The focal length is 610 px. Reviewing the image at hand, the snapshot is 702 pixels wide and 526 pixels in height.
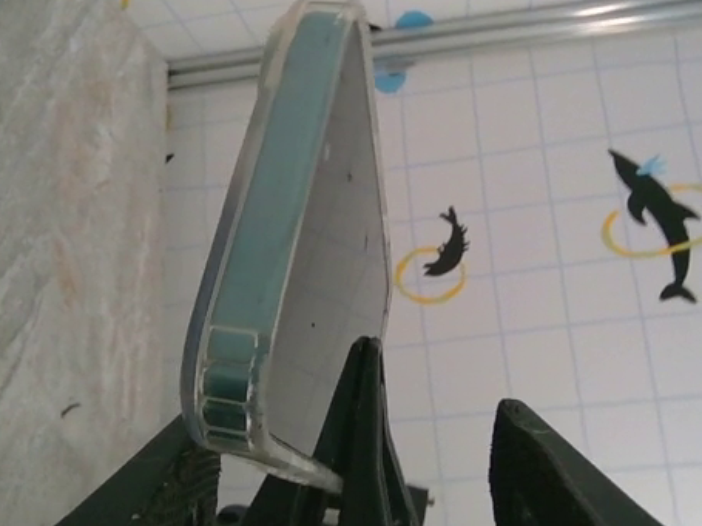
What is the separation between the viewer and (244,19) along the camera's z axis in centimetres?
69.2

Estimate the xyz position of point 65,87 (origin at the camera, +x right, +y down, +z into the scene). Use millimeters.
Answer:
(-244, -150, 505)

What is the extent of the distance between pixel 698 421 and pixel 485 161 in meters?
0.36

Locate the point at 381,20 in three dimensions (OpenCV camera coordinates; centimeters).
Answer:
(3.8, -29.3, 71.5)

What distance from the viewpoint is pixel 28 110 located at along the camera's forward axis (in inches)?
17.88

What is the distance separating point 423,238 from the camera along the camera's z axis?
0.71 meters

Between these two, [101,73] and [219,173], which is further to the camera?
[219,173]

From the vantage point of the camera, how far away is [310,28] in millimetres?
89

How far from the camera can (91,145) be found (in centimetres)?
54.0

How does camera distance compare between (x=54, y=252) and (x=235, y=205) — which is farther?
(x=54, y=252)

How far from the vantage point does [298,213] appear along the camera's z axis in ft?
0.26

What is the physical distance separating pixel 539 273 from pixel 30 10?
55.9 cm

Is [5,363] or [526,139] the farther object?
[526,139]

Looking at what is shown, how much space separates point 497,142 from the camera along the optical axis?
28.24 inches

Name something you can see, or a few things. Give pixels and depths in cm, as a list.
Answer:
- teal phone (295, 161): 8.1 cm

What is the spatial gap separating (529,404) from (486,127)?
1.062 feet

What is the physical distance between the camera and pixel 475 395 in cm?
67.3

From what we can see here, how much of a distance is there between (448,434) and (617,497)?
2.068 ft
